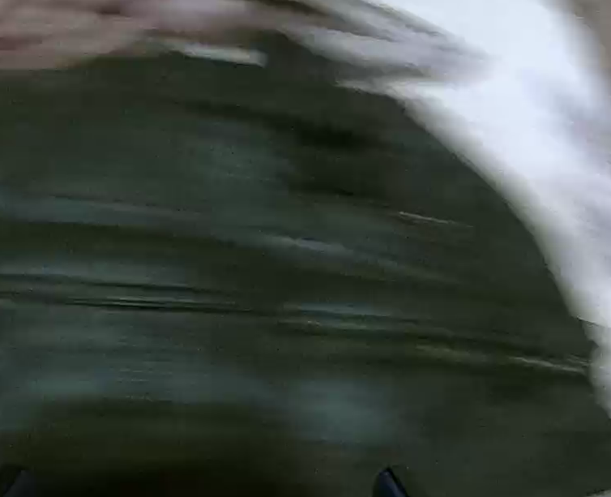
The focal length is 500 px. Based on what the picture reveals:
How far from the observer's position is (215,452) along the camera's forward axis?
0.567 feet

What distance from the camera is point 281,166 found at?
239 mm

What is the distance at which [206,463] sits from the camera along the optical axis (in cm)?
17.0

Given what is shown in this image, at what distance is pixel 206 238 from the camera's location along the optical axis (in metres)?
0.210

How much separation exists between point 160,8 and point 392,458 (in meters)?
0.301

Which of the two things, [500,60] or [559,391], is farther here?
[500,60]

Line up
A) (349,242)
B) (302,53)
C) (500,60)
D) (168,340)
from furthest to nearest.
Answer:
(500,60) → (302,53) → (349,242) → (168,340)

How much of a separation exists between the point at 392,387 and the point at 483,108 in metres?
0.246

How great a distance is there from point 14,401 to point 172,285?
79mm

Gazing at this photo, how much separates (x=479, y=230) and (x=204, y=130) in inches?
6.02

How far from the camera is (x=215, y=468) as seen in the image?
170 mm

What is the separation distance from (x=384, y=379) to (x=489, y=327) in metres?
0.069

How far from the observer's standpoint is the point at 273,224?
0.223 m

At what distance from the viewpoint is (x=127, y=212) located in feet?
0.671

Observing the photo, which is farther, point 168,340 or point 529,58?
point 529,58

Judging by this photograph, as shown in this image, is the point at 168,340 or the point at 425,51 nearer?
the point at 168,340

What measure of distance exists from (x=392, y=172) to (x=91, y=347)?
172mm

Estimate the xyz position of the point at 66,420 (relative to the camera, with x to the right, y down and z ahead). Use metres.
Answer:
(-0.088, 0.063, 0.160)

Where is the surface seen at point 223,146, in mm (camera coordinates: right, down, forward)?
(-38, -50, 235)

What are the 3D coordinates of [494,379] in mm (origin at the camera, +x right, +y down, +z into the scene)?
(95, 59, 227)

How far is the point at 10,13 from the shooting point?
0.267 metres

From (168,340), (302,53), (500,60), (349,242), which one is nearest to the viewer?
(168,340)

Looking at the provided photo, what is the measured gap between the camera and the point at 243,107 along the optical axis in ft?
0.827
